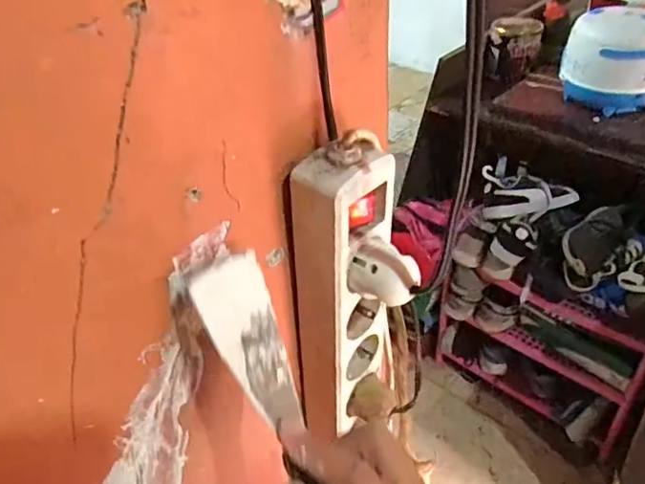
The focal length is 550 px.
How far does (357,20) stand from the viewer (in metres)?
0.318

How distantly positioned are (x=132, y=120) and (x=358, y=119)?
0.163 metres

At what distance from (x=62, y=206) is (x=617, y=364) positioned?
1.450 meters

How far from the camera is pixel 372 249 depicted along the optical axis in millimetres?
327

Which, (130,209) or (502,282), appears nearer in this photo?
(130,209)

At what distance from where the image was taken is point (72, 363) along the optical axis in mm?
257

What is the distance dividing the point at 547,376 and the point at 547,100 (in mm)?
818

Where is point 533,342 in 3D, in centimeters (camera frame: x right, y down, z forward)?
(59.0, 28.2, 156.1)

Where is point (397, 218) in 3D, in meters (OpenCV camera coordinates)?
(0.242, -0.075, 1.787)

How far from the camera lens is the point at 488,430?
1676mm

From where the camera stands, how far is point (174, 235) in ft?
0.901

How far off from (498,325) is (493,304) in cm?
6.6

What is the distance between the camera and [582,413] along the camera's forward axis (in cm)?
151.8

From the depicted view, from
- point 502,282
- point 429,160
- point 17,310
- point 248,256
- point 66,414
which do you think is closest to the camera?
point 17,310

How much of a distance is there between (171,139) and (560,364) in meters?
1.498

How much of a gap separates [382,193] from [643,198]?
1384mm

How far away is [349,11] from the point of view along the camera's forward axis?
1.015 feet

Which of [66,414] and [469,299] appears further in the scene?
[469,299]

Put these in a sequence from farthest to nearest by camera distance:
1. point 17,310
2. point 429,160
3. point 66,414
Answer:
1. point 429,160
2. point 66,414
3. point 17,310

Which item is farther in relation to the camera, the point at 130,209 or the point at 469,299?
the point at 469,299

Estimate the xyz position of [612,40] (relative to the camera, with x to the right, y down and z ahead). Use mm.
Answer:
(739, -514, 1430)

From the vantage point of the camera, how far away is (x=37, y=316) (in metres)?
0.236

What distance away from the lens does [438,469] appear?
4.981 ft
